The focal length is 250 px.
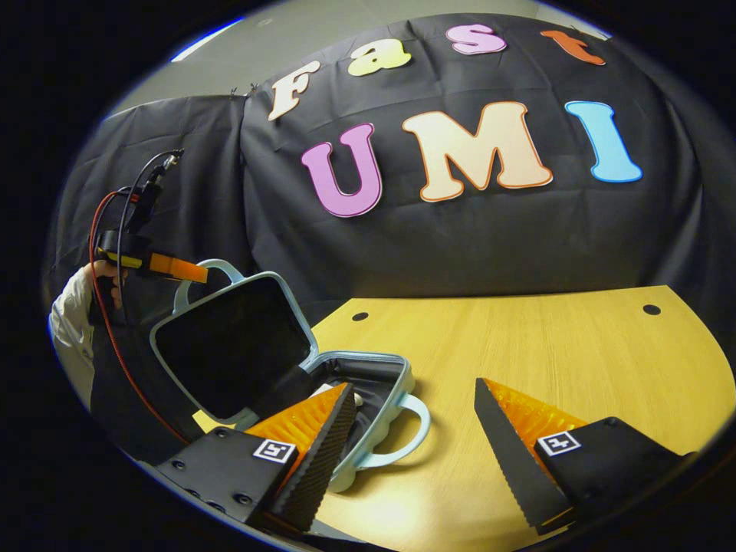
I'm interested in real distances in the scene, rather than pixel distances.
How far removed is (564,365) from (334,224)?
2.677 ft

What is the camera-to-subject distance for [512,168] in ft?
1.712

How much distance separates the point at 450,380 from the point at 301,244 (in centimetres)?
77.1

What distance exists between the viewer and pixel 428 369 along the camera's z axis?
0.470 m

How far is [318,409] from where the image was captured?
0.377ft

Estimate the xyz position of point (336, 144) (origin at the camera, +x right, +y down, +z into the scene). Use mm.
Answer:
(-132, -510, 731)

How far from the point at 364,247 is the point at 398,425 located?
2.055ft

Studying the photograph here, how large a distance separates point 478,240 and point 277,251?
0.810m

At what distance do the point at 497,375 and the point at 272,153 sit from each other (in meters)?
1.152

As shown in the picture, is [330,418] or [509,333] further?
[509,333]

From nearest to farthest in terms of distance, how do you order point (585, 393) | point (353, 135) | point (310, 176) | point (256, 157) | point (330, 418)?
1. point (330, 418)
2. point (585, 393)
3. point (353, 135)
4. point (310, 176)
5. point (256, 157)

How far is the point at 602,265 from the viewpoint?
0.463 m

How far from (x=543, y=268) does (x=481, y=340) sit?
0.319 metres

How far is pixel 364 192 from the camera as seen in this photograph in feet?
2.422

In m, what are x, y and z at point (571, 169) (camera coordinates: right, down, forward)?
(0.534, -0.346, 0.434)

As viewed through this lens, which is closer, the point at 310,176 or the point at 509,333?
the point at 509,333

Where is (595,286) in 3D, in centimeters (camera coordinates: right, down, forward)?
(66.8, 3.1, 49.4)

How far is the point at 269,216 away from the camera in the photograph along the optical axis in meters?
0.975

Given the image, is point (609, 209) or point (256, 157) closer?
point (609, 209)

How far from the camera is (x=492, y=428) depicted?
0.092 m

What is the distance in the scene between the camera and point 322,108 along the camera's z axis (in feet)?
2.337

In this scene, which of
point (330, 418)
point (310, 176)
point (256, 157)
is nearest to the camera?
point (330, 418)

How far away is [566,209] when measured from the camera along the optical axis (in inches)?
18.87
